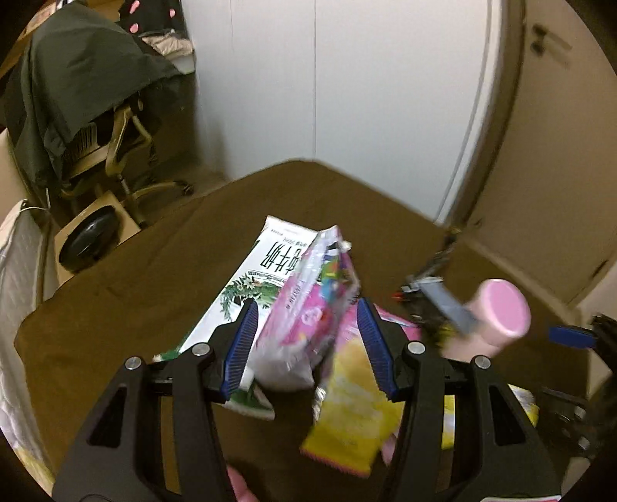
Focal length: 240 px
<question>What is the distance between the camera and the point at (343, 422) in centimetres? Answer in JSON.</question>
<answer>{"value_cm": 10.9}</answer>
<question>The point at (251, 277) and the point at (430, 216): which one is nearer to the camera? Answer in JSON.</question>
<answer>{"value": "point at (251, 277)"}</answer>
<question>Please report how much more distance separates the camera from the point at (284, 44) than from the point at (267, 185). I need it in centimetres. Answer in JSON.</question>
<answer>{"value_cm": 14.9}</answer>
